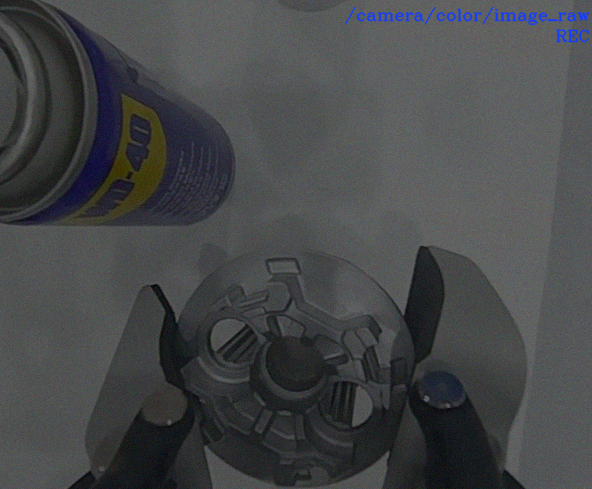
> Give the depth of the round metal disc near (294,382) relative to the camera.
10.1 cm
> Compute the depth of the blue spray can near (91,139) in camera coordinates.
9.4 cm
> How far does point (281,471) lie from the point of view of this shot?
10.3 cm
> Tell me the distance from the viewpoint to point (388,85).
17.1 cm
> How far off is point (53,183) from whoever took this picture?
9.4 cm
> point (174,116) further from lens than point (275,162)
Nope
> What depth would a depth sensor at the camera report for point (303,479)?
10.3 cm
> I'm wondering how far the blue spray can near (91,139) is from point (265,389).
6.2 cm
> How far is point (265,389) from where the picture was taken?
10.2 cm
